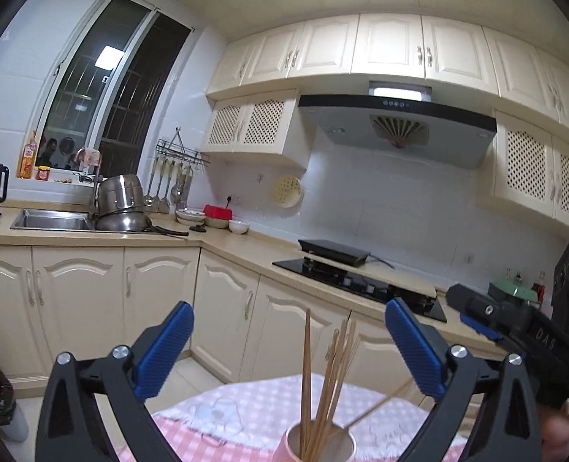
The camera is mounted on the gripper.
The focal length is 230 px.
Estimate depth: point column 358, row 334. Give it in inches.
about 29.2 inches
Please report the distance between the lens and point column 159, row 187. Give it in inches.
about 56.6 inches
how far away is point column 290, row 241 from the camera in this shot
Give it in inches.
about 61.6 inches
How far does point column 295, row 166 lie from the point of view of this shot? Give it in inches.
about 58.4 inches
